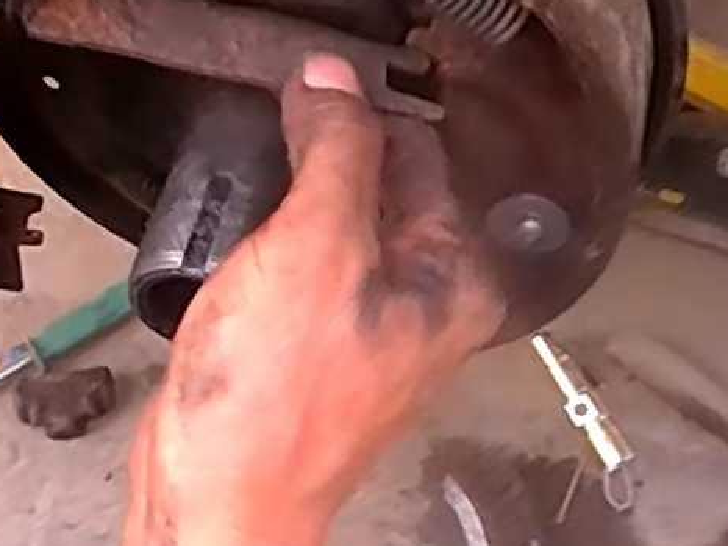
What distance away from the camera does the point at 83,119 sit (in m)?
0.36

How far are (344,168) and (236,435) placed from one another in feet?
0.22

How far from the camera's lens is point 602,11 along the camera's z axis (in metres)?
0.24

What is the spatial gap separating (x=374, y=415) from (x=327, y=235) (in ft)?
0.14

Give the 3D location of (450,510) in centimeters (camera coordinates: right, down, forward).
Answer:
(5.4, 16.0, 67.5)

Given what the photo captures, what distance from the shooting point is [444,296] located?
0.24 metres

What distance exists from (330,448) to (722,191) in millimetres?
582

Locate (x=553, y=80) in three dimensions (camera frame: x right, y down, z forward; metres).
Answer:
(0.049, -0.052, 0.272)

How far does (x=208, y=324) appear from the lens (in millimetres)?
216

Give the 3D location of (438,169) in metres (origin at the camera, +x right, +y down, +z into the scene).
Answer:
(0.018, -0.027, 0.263)

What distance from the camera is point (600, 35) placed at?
239 millimetres

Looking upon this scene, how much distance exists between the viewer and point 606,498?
70.0 centimetres

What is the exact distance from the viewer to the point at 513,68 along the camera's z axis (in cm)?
27.2

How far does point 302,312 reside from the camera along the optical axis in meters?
0.21

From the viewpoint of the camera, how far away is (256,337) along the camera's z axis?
213mm

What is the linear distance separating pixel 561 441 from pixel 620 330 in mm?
93
